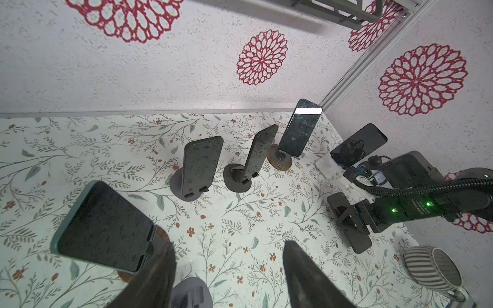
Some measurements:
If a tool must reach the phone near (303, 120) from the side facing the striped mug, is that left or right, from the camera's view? Right.
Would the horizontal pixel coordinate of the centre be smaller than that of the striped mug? Yes.
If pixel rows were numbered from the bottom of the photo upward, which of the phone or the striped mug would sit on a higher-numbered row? The phone.
